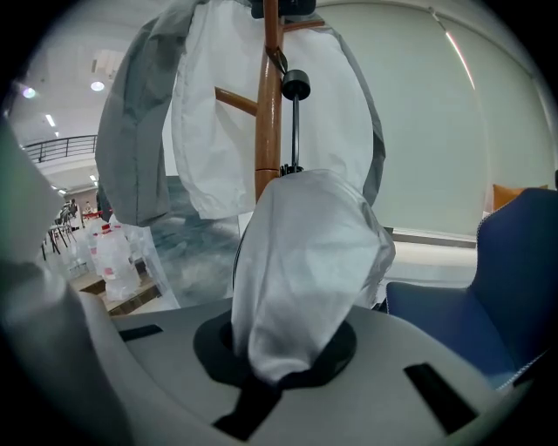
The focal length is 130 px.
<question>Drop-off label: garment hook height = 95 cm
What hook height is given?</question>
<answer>The given hook height is 95 cm.</answer>
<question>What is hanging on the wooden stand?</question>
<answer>A grey and white garment</answer>
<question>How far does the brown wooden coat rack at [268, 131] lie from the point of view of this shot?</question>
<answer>5.1 inches or so.</answer>
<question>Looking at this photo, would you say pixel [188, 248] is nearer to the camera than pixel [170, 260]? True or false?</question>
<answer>false</answer>
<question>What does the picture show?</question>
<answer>It shows an indoor fisheye view of pale fabric in front of a wooden stand with clothing hung on it, with a blue chair to the right.</answer>
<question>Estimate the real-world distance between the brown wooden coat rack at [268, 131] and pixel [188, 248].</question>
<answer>~23.5 inches</answer>
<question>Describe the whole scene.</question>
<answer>A wrist or gripper camera with a fisheye lens looks out over a grey surface with black strips, where pale fabric is bunched over a dark round base. Behind it, a grey and white garment hangs on a brown wooden stand. A blue chair is on the right, and a bright indoor space with ceiling lights and a railing is on the left.</answer>
